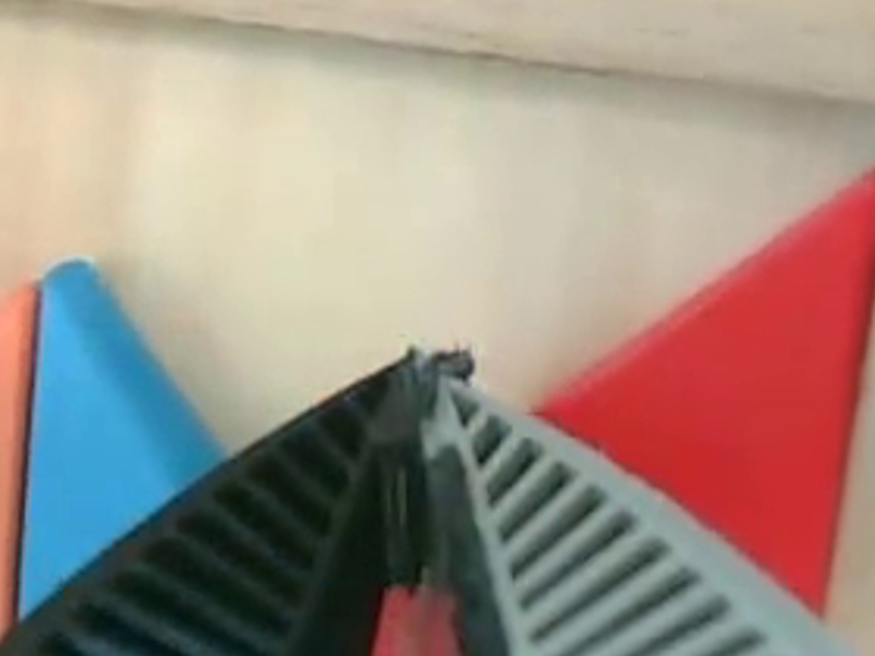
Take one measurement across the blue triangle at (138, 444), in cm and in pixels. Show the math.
Physical span ≈ 1.8 cm
Edges: (29, 436), (219, 451)
Apparent span = √((219 − 29)² + (451 − 436)²) = 191 px
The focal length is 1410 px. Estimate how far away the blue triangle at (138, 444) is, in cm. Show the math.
Distance from the camera = focal length × physical span / apparent span = 1410 × 1.8 / 191 = 13.3 cm
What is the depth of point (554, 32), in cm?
12.4
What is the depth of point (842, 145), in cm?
11.7
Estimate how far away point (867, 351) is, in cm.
11.5
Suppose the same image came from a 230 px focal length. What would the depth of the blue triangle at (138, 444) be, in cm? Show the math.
Distance from the camera = focal length × physical span / apparent span = 230 × 1.8 / 191 = 2.2 cm
